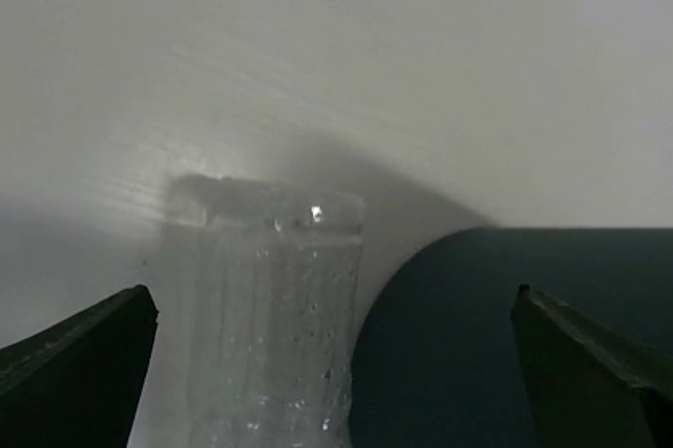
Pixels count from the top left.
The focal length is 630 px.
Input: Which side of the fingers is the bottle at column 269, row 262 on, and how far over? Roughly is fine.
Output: left: 0.03 m
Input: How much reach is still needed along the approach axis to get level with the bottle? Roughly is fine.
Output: 0.08 m
